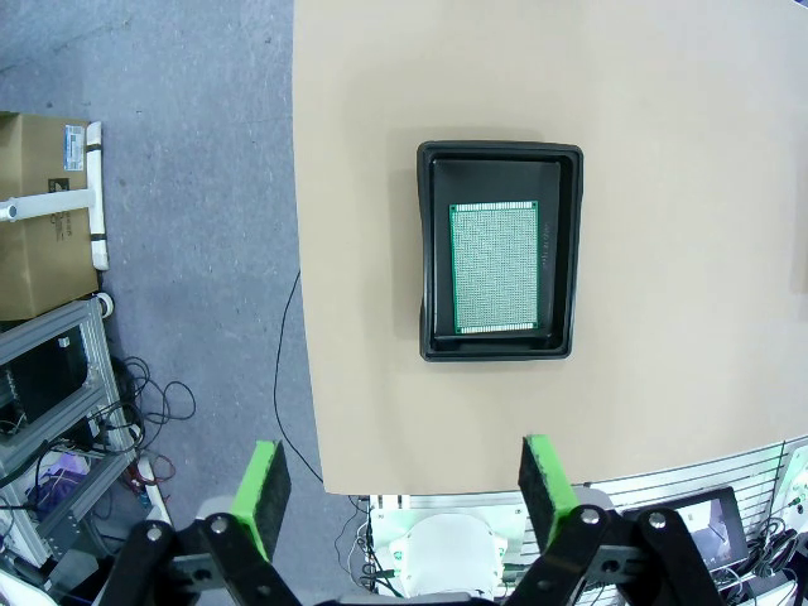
What would you say the width of the green-edged grid is? -> ~8.0 centimeters
I need the length of the green-edged grid. -> ~12.0 centimeters
Where along the depth axis is the cardboard box at (46,264), counting from the camera? -> ~103.2 centimeters
how long the shallow black tray is? -> ~18.8 centimeters
